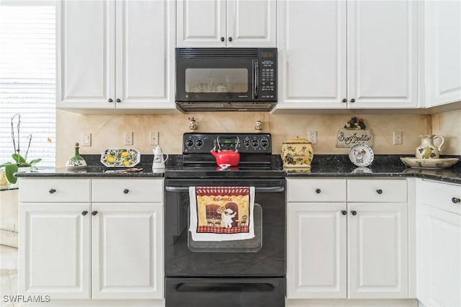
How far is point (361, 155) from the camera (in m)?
2.154
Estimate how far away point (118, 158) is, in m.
2.160
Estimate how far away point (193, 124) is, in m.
2.225
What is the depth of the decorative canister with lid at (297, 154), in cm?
199.4
